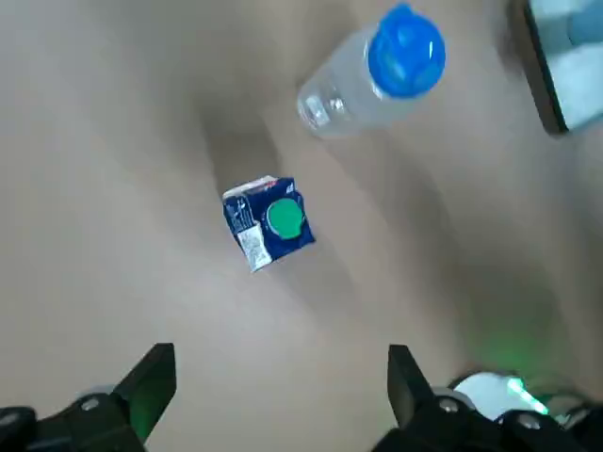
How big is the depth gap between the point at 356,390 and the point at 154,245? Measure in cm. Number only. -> 10.8
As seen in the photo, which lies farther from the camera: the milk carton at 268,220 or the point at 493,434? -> milk carton at 268,220
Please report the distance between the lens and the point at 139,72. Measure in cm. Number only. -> 46.4
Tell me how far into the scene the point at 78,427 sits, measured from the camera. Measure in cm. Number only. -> 8.5
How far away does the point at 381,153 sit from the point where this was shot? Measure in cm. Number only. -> 55.4
